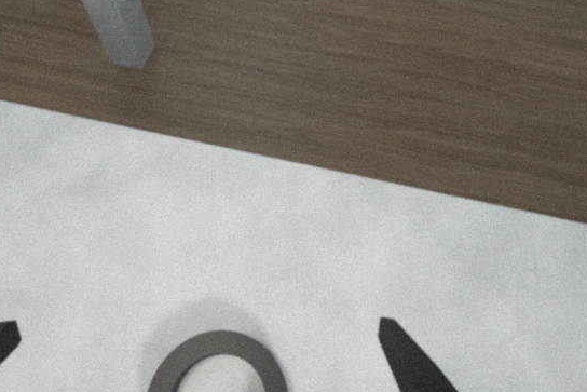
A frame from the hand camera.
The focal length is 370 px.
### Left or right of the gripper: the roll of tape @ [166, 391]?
left

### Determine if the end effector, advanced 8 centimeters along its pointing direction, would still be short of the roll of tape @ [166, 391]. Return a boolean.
true

